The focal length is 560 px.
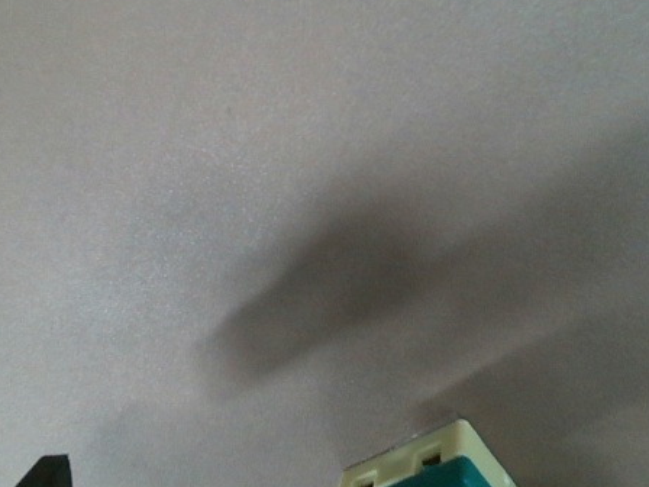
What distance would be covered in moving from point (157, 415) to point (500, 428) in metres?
0.11

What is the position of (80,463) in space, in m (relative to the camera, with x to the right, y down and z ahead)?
(-0.091, 0.082, 0.199)

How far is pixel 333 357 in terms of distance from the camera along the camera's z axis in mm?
160

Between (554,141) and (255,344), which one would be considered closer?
(554,141)

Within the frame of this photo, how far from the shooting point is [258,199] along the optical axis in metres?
0.15

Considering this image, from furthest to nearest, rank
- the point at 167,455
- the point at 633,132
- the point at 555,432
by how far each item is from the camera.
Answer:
the point at 167,455, the point at 555,432, the point at 633,132

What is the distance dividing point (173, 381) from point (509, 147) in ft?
0.40

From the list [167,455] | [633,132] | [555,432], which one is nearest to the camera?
[633,132]

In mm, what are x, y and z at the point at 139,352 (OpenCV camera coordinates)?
(-60, 35, 176)

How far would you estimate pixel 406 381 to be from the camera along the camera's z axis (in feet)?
0.52

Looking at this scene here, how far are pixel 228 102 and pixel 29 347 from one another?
115 mm

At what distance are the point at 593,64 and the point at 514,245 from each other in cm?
4.3

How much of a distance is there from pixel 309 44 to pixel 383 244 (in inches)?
2.07

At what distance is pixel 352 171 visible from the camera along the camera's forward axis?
14.2 centimetres

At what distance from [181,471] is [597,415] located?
13.1 centimetres

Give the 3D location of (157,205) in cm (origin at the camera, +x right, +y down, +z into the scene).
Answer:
(-4.8, -1.1, 15.8)

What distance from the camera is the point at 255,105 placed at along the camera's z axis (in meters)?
0.14

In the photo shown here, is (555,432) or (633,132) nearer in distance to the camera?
(633,132)

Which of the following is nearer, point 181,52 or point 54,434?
point 181,52

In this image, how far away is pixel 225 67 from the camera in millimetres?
141

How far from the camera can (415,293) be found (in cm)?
14.9

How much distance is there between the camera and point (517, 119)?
130 mm

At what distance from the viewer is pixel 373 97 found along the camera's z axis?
0.14 m
